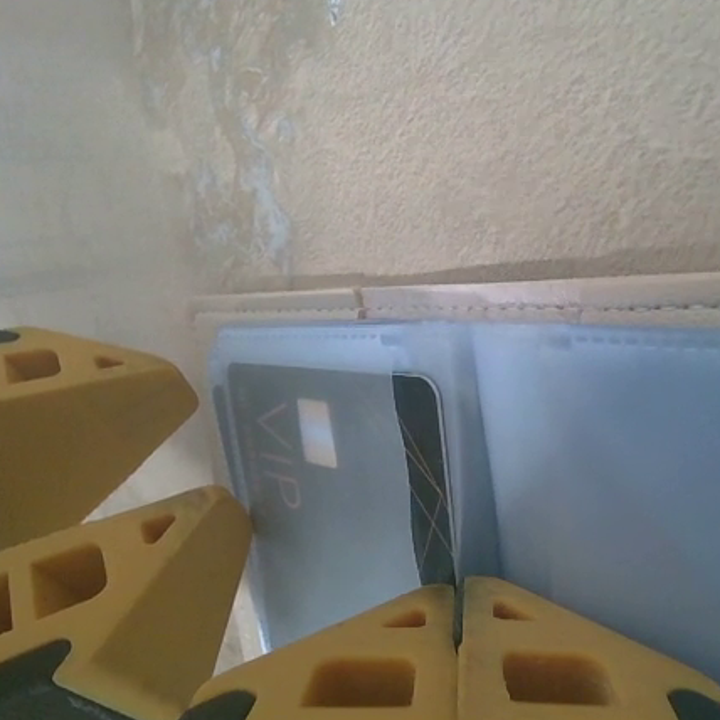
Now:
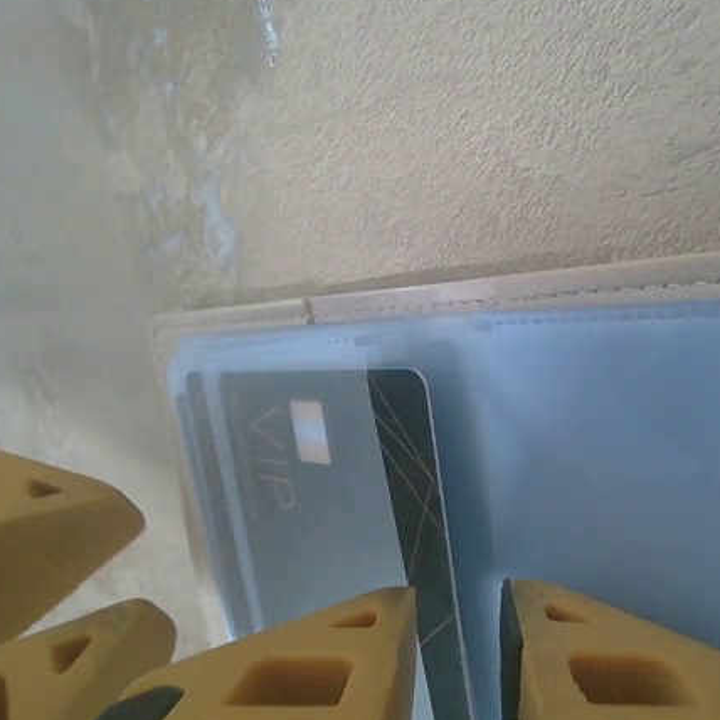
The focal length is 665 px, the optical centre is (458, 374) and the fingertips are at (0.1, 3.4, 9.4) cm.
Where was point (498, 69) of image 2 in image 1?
[628, 18]
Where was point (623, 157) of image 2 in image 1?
out of view
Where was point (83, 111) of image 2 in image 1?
[126, 84]
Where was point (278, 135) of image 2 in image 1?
[339, 108]
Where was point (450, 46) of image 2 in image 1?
out of view
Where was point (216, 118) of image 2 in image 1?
[268, 90]
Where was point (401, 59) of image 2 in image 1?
[494, 10]
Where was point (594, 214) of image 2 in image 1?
out of view
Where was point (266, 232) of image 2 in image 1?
[324, 223]
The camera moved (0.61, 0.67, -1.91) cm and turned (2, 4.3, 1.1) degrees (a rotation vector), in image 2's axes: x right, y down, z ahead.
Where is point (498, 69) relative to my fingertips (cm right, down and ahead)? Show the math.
Match in image 1: (628, 18)
Lens distortion: small
Corrected for the turn = (628, 18) rotated by (-2, -4.3, -1.1) degrees = (567, 50)
Disparity in x = 567 − 498 = 69 px
Pixels from centre = 567 − 458 = 109 px
Depth = (focal length × move right − pixels from centre × move ahead) ÷ disparity = (665 × 0.61 − 109 × (-1.91)) ÷ 69 = (405.65 − (-208.19)) ÷ 69 = 613.84 ÷ 69 = 8.9 cm
Right of the camera = (x − centre x) × depth ÷ focal length = (498 − 458) × 8.9 ÷ 665 = 0.5 cm
Down from the camera = (y − centre y) × depth ÷ focal length = (69 − 374) × 8.9 ÷ 665 = -4.1 cm
Offset = (right, down, depth) − fingertips = (0.5, -4.1, 8.9) − (0.1, 3.4, 9.4) = (0.4, -7.5, -0.5) cm
Is that point where the fingertips would close? no
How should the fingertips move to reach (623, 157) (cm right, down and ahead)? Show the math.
Match in image 1: out of view, so can't triangulate
Depth ≈ 8.0 cm
Right of the camera = (x − centre x) × depth ÷ focal length = (623 − 458) × 8.0 ÷ 665 = 2.0 cm
Down from the camera = (y − centre y) × depth ÷ focal length = (157 − 374) × 8.0 ÷ 665 = -2.6 cm
Offset = (right, down, depth) − fingertips = (2.0, -2.6, 8.0) − (0.1, 3.4, 9.4) = (1.9, -6.0, -1.4) cm
Is that point where the fingertips would close? no
